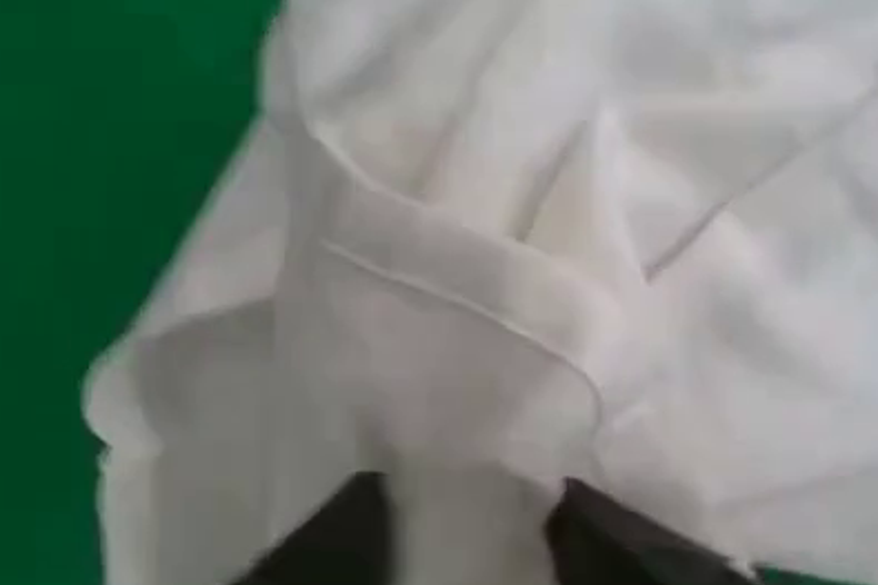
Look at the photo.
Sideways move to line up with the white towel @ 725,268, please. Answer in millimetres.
40mm to the right.
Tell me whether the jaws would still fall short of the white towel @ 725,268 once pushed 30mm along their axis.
No.
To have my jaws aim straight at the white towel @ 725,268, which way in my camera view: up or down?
Up.
